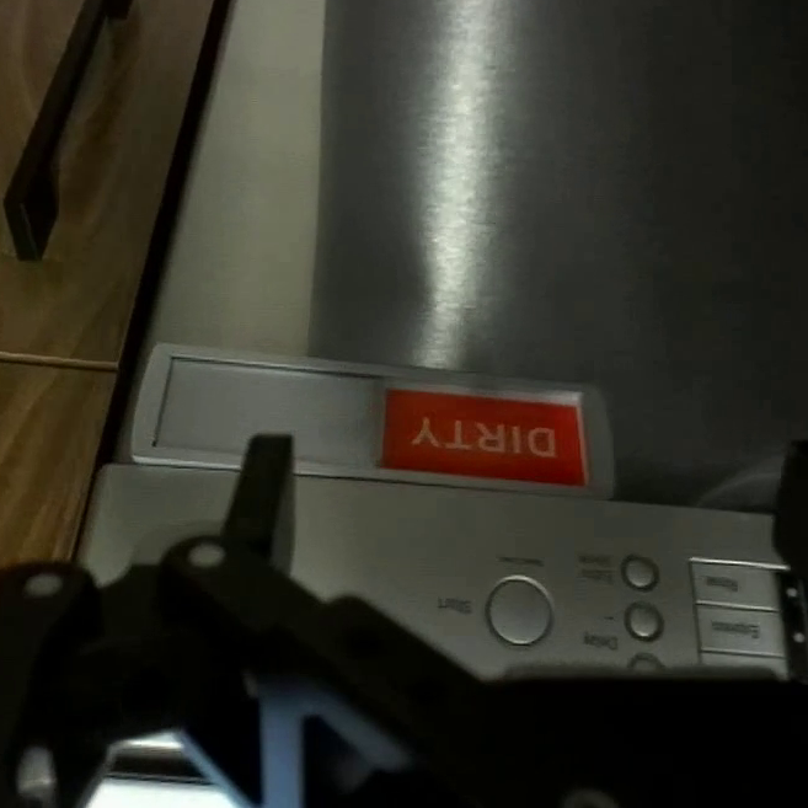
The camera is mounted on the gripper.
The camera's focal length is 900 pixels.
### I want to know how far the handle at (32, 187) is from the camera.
0.380m

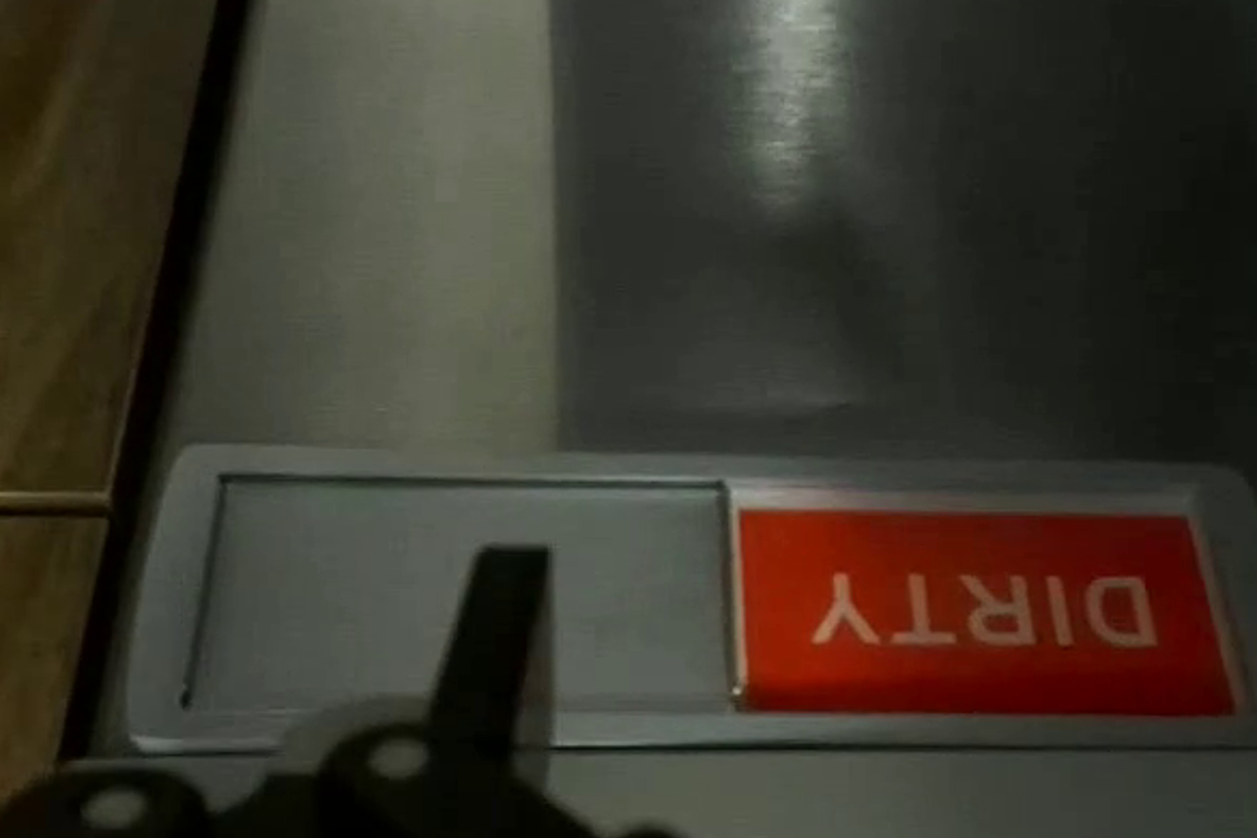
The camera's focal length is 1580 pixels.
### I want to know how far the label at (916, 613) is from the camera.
0.245m

